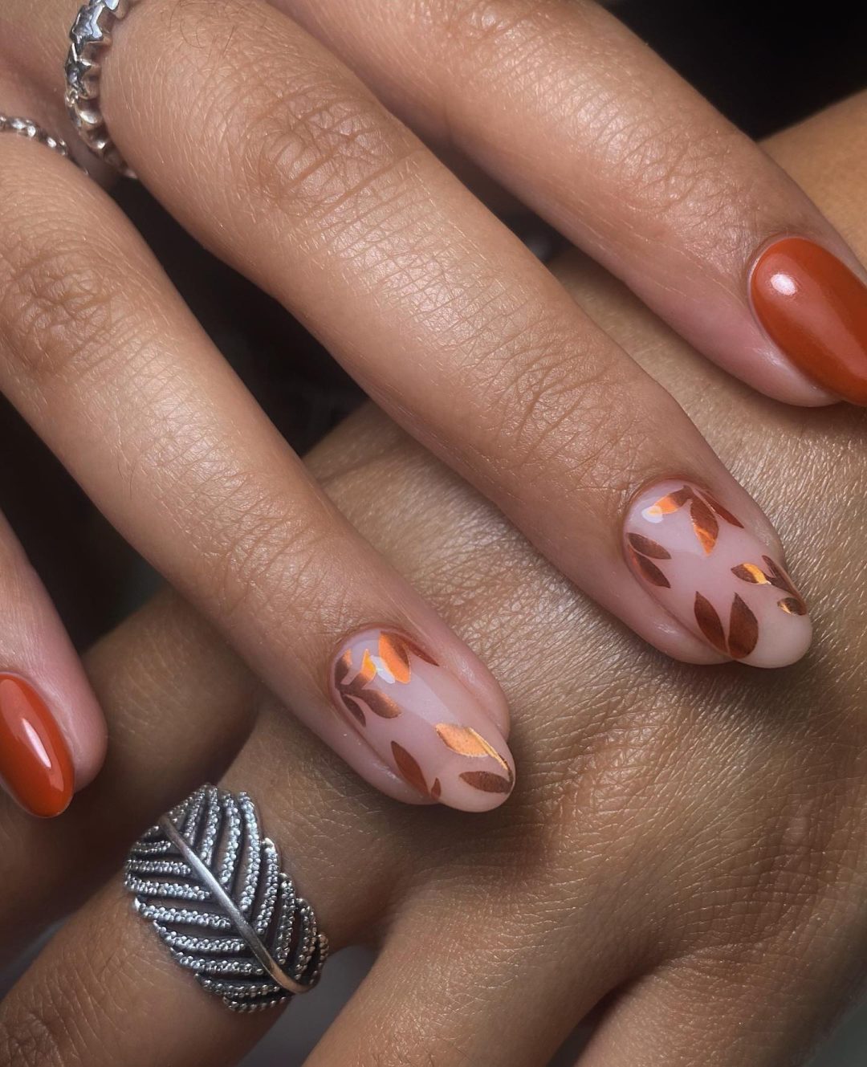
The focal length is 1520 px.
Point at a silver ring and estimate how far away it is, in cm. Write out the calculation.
Location: (226, 902)
Edge pixels: (168, 813), (290, 996)
Apparent span = sqrt((290 - 168)**2 + (996 - 813)**2) = 220 px
Physical span ~ 1.8 cm
Distance = focal length * physical span / apparent span = 1520 * 1.8 / 220 = 12.4 cm
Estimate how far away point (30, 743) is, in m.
0.12
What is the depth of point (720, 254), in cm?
12.0
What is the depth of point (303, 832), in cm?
12.7
